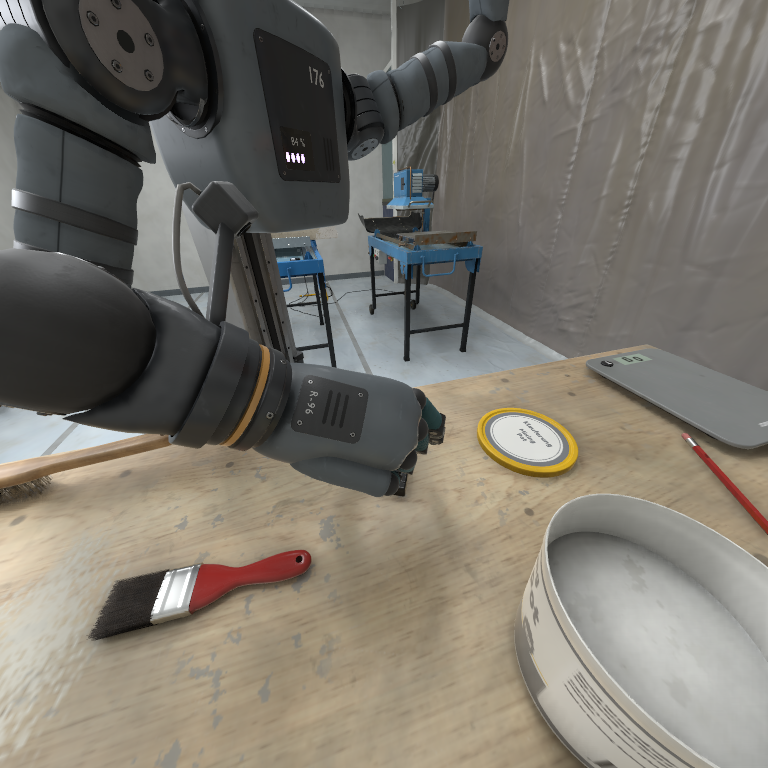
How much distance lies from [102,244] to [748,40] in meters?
2.42

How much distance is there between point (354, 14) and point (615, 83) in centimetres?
370.3

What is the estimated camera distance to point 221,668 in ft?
0.64

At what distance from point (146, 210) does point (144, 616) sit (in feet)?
17.84

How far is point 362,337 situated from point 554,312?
1729 millimetres

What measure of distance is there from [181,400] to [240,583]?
0.624 ft

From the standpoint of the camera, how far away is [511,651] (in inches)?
7.73

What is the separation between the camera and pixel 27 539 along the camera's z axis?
0.28m

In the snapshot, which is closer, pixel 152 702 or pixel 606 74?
pixel 152 702

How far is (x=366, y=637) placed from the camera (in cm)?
20.5

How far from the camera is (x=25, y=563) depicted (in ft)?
0.84

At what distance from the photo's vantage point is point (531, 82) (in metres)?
2.23

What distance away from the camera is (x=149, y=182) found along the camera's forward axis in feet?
12.35

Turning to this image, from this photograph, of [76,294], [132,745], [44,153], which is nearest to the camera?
[76,294]

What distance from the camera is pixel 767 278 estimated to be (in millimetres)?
1269

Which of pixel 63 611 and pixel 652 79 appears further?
pixel 652 79

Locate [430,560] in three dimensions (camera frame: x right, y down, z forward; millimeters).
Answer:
(40, 153, 247)

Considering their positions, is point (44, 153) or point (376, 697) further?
point (44, 153)

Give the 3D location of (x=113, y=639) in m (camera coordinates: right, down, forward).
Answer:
(-0.199, 0.188, 0.209)

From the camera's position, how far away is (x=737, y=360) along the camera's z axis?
1.41 m

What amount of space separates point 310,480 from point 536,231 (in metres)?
2.89

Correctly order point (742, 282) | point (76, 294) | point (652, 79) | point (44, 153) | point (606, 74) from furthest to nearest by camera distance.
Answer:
1. point (606, 74)
2. point (652, 79)
3. point (742, 282)
4. point (44, 153)
5. point (76, 294)

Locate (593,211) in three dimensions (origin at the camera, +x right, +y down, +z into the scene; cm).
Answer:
(143.1, -117.9, 194.3)
